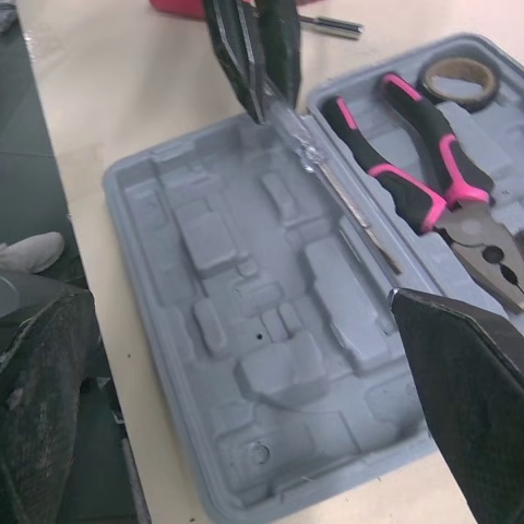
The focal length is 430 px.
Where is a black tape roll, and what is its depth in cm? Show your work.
Location: (459, 68)
Edge pixels: (421, 73), (497, 92)
Size in pixels = sqrt((497 - 421)^2 + (92 - 73)^2) = 78 px
Physical size: about 4.4 cm
Distance from the camera = focal length * physical size / size in pixels = 430 * 4.4 / 78 = 24.3 cm
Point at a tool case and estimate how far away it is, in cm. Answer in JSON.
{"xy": [262, 289], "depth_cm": 21.0}
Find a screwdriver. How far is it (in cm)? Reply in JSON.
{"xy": [330, 26], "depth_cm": 31.1}
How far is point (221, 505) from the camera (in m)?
0.164
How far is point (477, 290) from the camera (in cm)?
19.2
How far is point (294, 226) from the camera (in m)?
0.224
